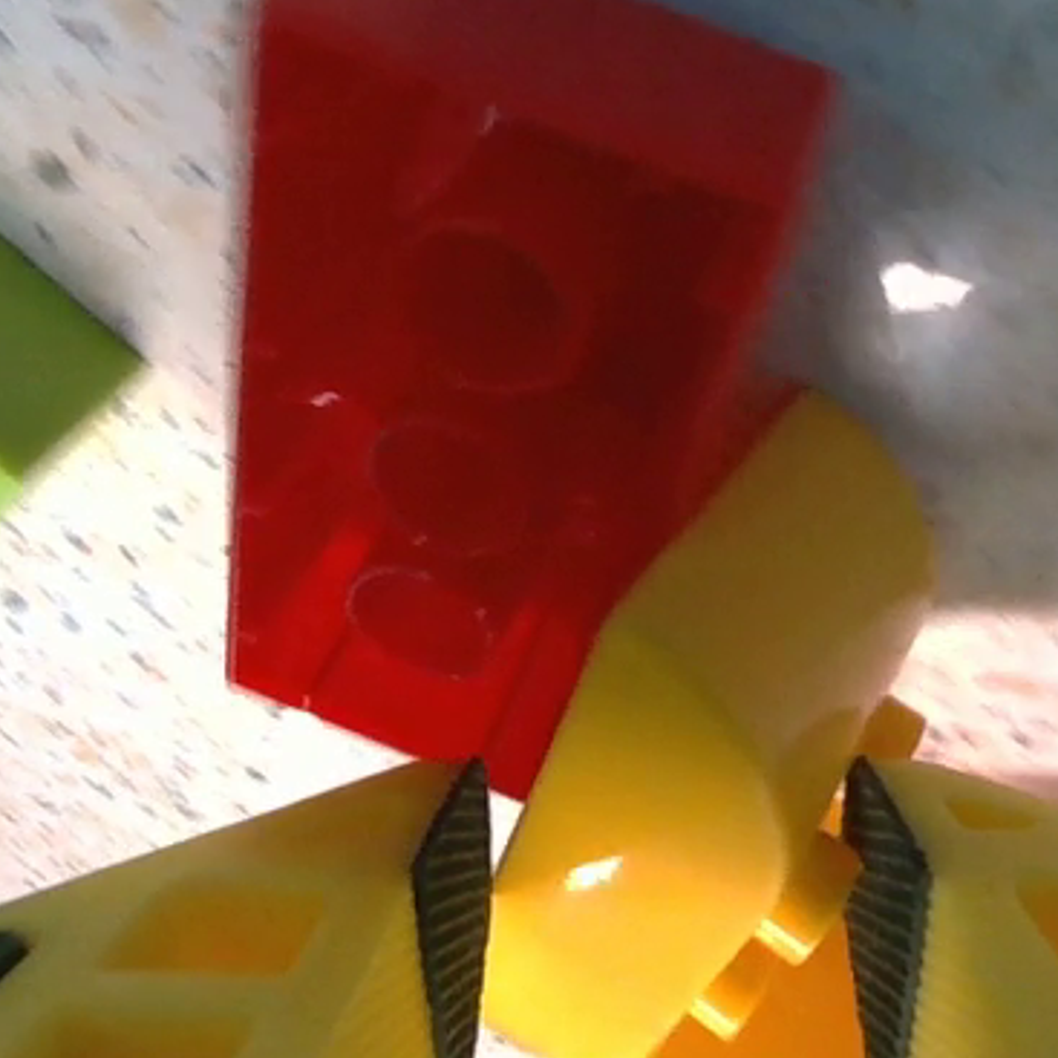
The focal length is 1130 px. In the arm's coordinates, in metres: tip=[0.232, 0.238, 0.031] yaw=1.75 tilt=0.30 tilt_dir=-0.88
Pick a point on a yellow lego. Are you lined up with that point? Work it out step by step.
Yellow lego: at (667, 874)
Going straight down, the gripper lands at: (666, 814)
Gap right in the image: about 0.002 m
Gap up in the image: about 0.006 m (measured in the arm's xy plane; from this camera angle, the point appears below the landing spot)
Image right, in the arm's axes = (cos(yaw), sin(yaw)) = (cos(1.75), sin(1.75)) = (-0.178, 0.984)
Image up, in the arm's axes = (-sin(yaw), cos(yaw)) = (-0.984, -0.178)
Move = gap right * image right + gap up * image up = 0.002 * (-0.178, 0.984) + 0.006 * (-0.984, -0.178) = (-0.006, 0.001) m
Target = tip + move = (0.232, 0.238) + (-0.006, 0.001) = (0.226, 0.239) m
Length of the move = sqrt((-0.006)^2 + 0.001^2) = 0.006 m
Lined up (within 0.02 m)? 0.006 < 0.02, so yes
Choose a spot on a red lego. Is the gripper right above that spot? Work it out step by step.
Red lego: at (526, 180)
Going straight down, the gripper lands at: (666, 814)
Gap right in the image: about -0.008 m
Gap up in the image: about 0.055 m
Image right, in the arm's axes = (cos(yaw), sin(yaw)) = (cos(1.75), sin(1.75)) = (-0.178, 0.984)
Image up, in the arm's axes = (-sin(yaw), cos(yaw)) = (-0.984, -0.178)
Move = gap right * image right + gap up * image up = -0.008 * (-0.178, 0.984) + 0.055 * (-0.984, -0.178) = (-0.053, -0.018) m
Target = tip + move = (0.232, 0.238) + (-0.053, -0.018) = (0.179, 0.220) m
Length of the move = sqrt((-0.053)^2 + (-0.018)^2) = 0.056 m
Lined up (within 0.02 m)? 0.056 >= 0.02, so no
